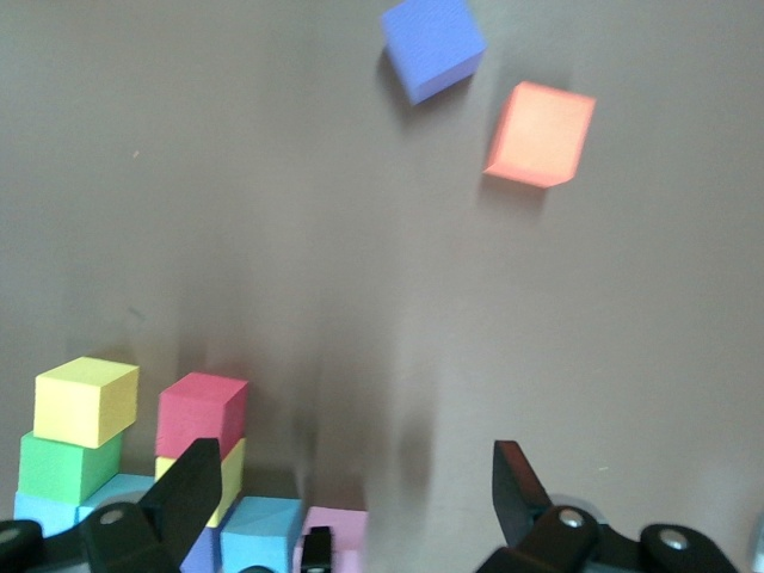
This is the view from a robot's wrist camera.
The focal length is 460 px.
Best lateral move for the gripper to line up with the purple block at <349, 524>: left.
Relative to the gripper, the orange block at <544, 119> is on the right.
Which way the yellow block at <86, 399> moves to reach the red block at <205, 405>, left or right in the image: right.
